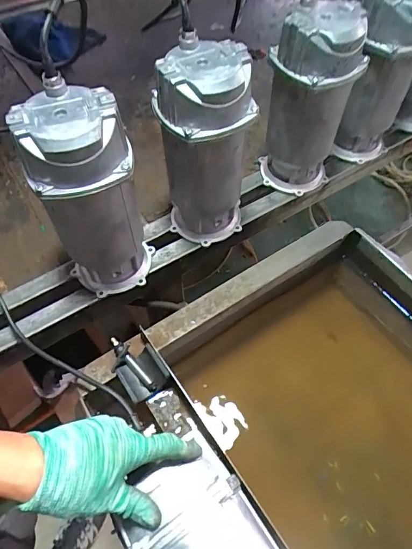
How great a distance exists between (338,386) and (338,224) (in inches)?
12.18

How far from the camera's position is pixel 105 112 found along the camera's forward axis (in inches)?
17.82

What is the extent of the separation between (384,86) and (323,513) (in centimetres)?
72.3

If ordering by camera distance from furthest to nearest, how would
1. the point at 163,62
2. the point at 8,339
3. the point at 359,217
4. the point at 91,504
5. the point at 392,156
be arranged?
the point at 359,217 > the point at 392,156 > the point at 8,339 > the point at 163,62 > the point at 91,504

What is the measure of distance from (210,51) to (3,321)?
0.512m

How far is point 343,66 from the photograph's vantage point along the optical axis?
591 millimetres

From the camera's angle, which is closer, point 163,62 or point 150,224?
point 163,62

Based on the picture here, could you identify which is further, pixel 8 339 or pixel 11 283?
pixel 11 283

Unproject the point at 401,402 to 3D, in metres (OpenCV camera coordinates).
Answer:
(0.364, 0.239, 0.755)

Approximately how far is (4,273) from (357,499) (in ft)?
2.391

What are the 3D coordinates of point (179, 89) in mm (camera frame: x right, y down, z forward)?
(-32, -224, 490)

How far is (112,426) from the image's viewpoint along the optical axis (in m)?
0.386

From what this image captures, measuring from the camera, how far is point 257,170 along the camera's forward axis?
830 mm

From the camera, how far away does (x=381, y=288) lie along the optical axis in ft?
2.553

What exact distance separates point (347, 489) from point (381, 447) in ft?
0.320

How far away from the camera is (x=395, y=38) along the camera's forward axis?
646mm

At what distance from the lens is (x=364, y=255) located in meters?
0.774

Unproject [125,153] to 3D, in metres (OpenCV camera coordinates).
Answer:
(-0.099, -0.148, 0.494)

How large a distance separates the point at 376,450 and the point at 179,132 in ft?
2.070

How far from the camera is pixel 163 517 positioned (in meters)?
0.389

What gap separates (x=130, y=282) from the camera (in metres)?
0.668

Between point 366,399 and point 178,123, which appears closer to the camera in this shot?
point 178,123

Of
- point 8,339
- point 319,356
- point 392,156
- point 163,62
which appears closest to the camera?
point 163,62
